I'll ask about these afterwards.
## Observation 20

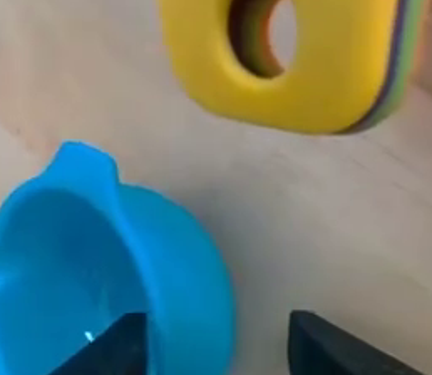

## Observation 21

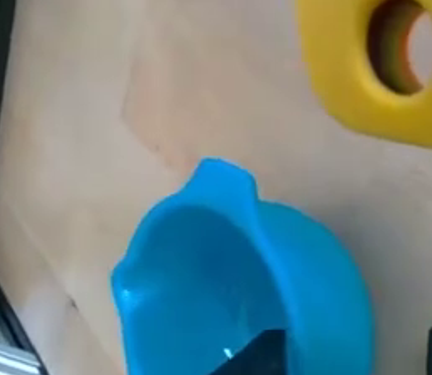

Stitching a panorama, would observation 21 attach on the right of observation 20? no
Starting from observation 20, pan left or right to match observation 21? left
